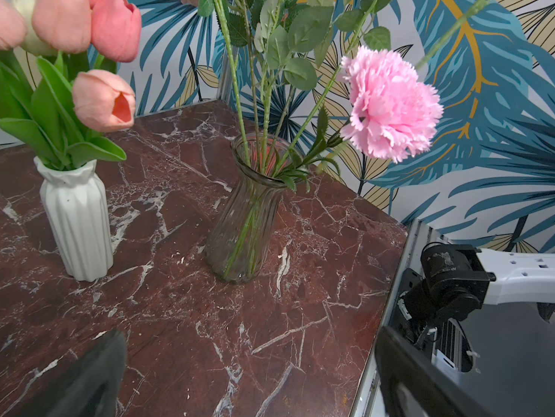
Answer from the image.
After the wrist spins the camera half a turn around its viewing axis, where would the pink carnation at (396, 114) be relative to the white ribbed vase: right or left?
=> left
If a scanner read this picture from top to bottom, which of the pink carnation or the white ribbed vase would get scanned first?
=> the pink carnation
A laser rangefinder at the camera fires one pulse that strikes both the white ribbed vase and the pink carnation. Does the reflection off the white ribbed vase come back later?
=> yes
Sweeping your eyes left to right across the picture, which one do you see second, the white ribbed vase or the pink carnation?
=> the pink carnation
If the photo is rotated 90 degrees clockwise, which ends up farther left: the white ribbed vase or the pink carnation?
=> the white ribbed vase
